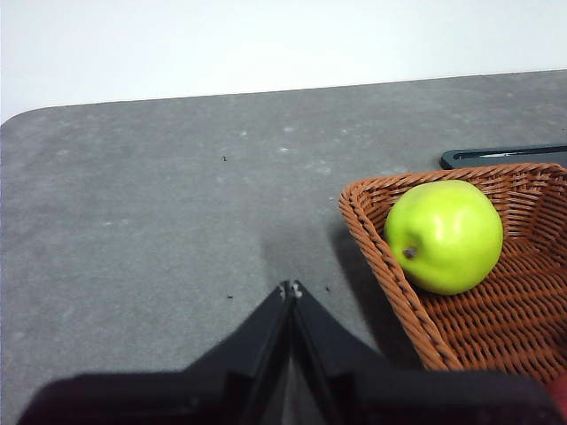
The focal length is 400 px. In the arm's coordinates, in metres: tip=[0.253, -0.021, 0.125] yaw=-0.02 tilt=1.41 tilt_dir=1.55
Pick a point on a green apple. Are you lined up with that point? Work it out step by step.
Green apple: pixel (444, 236)
Where the gripper would land, going straight down: below the image
Offset right in the image ~ 0.090 m
Offset up in the image ~ 0.097 m
Image right, in the arm's axes = (cos(yaw), sin(yaw)) = (cos(-0.02), sin(-0.02)) = (1.000, -0.020)
Image up, in the arm's axes = (-sin(yaw), cos(yaw)) = (0.020, 1.000)
Move = offset right * image right + offset up * image up = 0.090 * (1.000, -0.020) + 0.097 * (0.020, 1.000) = (0.092, 0.095) m
New position = tip + move = (0.253, -0.021) + (0.092, 0.095) = (0.345, 0.074) m
Length of the move = sqrt(0.092**2 + 0.095**2) = 0.132 m
Lined up (within 0.02 m)? 0.132 >= 0.02, so no
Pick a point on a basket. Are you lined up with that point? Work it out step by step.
Basket: pixel (372, 240)
Where the gripper would land, going straight down: below the image
Offset right in the image ~ 0.050 m
Offset up in the image ~ 0.104 m
Image right, in the arm's axes = (cos(yaw), sin(yaw)) = (cos(-0.02), sin(-0.02)) = (1.000, -0.020)
Image up, in the arm's axes = (-sin(yaw), cos(yaw)) = (0.020, 1.000)
Move = offset right * image right + offset up * image up = 0.050 * (1.000, -0.020) + 0.104 * (0.020, 1.000) = (0.052, 0.103) m
New position = tip + move = (0.253, -0.021) + (0.052, 0.103) = (0.305, 0.082) m
Length of the move = sqrt(0.052**2 + 0.103**2) = 0.115 m
Lined up (within 0.02 m)? 0.115 >= 0.02, so no
